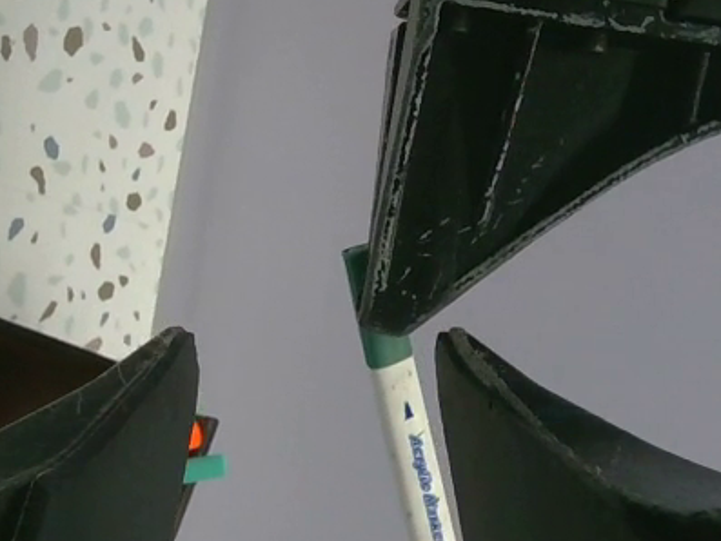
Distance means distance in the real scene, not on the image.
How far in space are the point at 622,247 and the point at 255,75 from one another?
336 mm

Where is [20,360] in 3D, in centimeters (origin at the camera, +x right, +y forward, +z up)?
(-16.6, 33.8, -4.4)

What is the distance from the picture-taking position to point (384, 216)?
167mm

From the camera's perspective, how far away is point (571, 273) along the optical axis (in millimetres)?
532

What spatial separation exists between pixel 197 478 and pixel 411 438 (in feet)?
0.70

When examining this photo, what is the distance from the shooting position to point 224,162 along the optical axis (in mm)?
624

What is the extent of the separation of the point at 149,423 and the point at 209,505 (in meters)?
0.53

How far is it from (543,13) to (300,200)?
0.47 meters

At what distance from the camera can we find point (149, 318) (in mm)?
577

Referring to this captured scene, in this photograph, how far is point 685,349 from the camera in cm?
50.6

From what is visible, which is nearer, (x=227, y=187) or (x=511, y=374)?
(x=511, y=374)

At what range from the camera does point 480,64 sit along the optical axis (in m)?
0.15

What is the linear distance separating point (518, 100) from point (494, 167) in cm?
1.6

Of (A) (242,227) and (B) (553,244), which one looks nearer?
(B) (553,244)

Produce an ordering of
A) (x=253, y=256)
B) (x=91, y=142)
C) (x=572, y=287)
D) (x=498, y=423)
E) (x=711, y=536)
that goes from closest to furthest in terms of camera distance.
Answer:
(x=711, y=536) < (x=498, y=423) < (x=91, y=142) < (x=572, y=287) < (x=253, y=256)

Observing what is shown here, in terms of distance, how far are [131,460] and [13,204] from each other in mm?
368

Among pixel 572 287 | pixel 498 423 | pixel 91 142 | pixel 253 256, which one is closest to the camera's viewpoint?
pixel 498 423

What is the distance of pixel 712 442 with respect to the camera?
1.625 feet

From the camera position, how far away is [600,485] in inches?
2.82

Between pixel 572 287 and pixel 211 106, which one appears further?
pixel 211 106

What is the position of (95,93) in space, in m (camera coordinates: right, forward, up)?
(-0.180, 0.473, 0.120)

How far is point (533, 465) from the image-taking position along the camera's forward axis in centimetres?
8.6

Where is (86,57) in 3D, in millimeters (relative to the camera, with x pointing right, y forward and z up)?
(-182, 460, 141)
